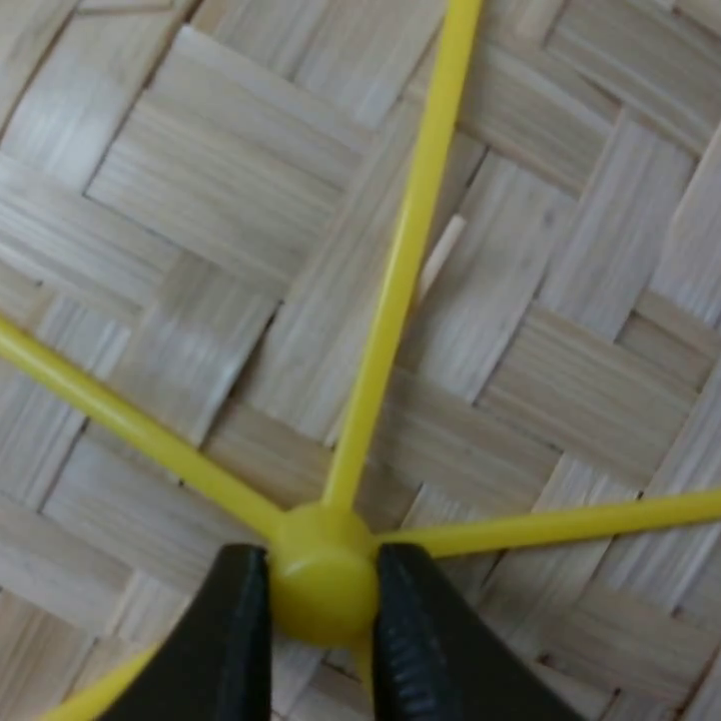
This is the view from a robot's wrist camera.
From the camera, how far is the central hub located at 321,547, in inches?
4.3
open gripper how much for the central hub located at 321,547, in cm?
1.3
